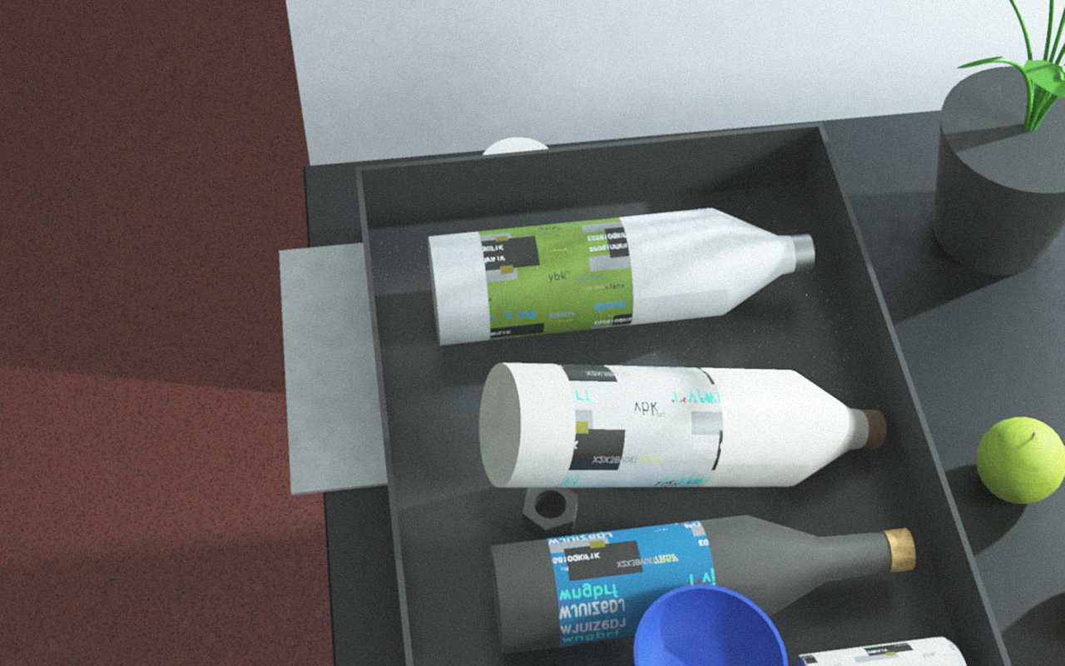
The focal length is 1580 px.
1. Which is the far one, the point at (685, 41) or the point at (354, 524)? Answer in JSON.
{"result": "point at (685, 41)"}
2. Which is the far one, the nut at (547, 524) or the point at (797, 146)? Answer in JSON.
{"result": "point at (797, 146)"}
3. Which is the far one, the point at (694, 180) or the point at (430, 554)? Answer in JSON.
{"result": "point at (694, 180)"}
